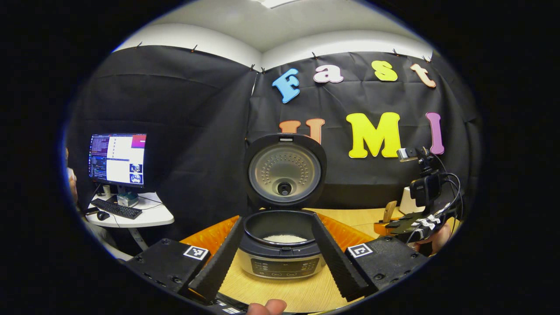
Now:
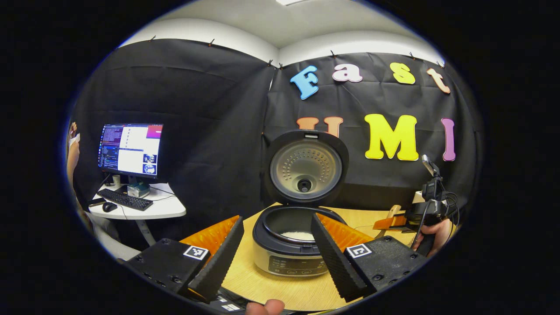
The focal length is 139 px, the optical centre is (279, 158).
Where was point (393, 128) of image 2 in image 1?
[375, 126]
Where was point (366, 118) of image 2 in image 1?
[348, 118]
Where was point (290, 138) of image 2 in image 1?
[266, 143]
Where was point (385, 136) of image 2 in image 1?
[368, 135]
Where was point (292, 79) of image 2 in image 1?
[274, 83]
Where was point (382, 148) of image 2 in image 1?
[366, 147]
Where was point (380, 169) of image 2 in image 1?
[365, 168]
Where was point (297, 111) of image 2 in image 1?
[279, 115]
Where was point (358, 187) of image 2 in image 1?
[344, 187]
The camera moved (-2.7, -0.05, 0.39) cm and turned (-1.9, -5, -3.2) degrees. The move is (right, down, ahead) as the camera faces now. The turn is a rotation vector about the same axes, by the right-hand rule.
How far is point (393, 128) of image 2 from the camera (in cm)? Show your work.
Same point in image 1: (375, 126)
Lens distortion: too large to triangulate
Depth by eye ≈ 56.0 cm
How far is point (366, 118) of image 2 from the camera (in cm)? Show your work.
Same point in image 1: (348, 118)
Lens distortion: too large to triangulate
Depth by eye ≈ 66.5 cm
